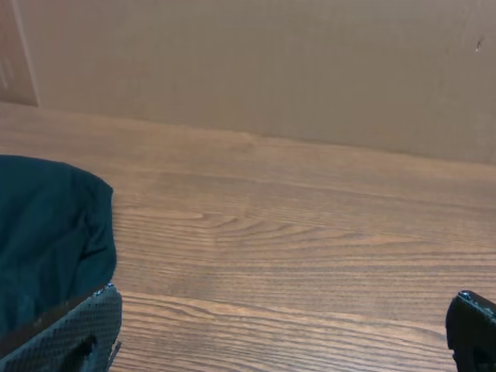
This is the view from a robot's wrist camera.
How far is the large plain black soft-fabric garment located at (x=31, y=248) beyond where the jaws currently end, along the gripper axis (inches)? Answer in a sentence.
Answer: Along the gripper's pointing direction, the large plain black soft-fabric garment located at (x=31, y=248) lies ahead of the fingertips by 6.4 inches.
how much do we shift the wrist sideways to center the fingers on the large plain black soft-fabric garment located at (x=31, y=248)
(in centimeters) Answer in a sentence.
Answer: Laterally, the large plain black soft-fabric garment located at (x=31, y=248) lies away from the gripper tips by 21.6 centimeters to the left.
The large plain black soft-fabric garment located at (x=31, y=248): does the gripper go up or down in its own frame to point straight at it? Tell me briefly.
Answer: It's down.
